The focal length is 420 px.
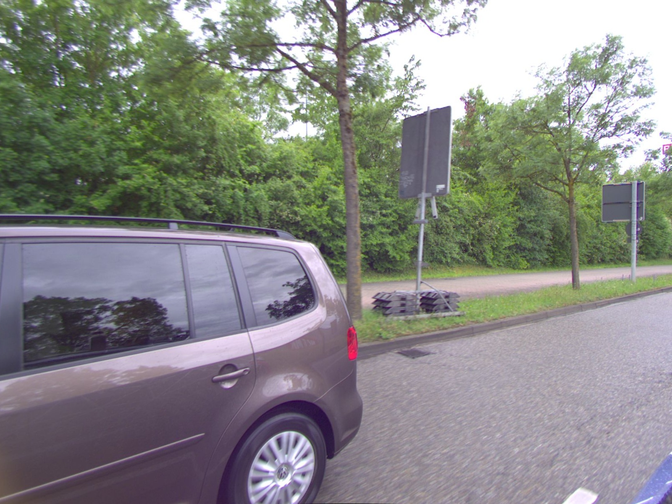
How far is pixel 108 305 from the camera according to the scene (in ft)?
8.61

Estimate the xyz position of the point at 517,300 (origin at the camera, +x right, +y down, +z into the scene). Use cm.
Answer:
(454, 117, 1028)

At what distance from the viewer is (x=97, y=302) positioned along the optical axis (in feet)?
8.90

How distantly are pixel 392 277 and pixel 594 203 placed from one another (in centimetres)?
2245

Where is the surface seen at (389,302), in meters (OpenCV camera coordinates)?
(0.94, 0.86, 7.33)

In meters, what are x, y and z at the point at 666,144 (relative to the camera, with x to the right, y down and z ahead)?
(20.89, -6.55, 25.60)

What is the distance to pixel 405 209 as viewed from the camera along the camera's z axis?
18.7 m

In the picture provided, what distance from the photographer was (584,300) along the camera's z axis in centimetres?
1126

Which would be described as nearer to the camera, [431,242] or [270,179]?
[270,179]

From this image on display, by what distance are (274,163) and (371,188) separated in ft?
16.3

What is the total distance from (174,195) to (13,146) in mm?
3739

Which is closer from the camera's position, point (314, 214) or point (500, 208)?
point (314, 214)

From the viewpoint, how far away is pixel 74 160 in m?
10.5

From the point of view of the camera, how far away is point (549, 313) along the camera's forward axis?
950 cm

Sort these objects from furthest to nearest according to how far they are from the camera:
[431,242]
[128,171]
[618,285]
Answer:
[431,242], [618,285], [128,171]

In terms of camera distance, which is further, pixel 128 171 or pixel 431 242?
pixel 431 242

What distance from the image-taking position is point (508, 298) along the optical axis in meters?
10.5

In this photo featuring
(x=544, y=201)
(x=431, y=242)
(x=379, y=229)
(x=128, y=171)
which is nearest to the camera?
(x=128, y=171)

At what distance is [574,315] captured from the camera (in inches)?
395

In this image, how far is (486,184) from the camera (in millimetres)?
23897

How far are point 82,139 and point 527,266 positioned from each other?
911 inches

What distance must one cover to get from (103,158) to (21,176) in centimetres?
186

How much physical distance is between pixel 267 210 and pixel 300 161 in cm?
370
